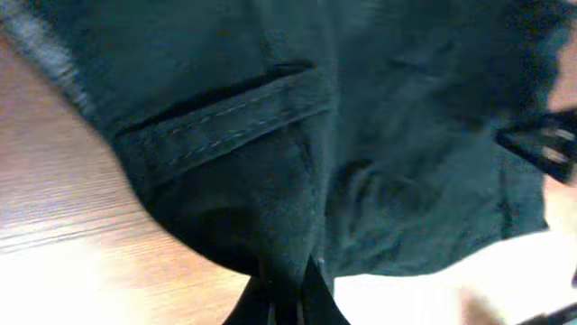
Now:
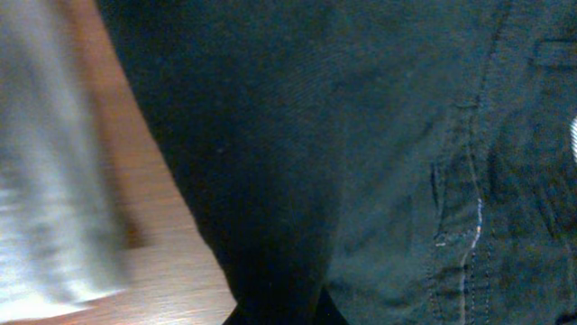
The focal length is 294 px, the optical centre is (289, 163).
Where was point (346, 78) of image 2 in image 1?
out of view
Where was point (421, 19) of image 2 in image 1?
out of view
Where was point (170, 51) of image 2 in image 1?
out of view
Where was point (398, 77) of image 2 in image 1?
out of view
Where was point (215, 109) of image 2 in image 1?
out of view
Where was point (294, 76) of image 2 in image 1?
out of view
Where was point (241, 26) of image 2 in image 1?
out of view
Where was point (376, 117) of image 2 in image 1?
out of view
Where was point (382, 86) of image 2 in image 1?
out of view
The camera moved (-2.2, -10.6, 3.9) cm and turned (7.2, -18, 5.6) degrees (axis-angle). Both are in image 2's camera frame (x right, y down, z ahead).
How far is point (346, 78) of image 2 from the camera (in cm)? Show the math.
Match in image 1: out of view, so can't triangulate
Depth by eye ≈ 18.9 cm
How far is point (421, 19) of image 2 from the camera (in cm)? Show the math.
Match in image 1: out of view, so can't triangulate
Depth by eye ≈ 18.7 cm
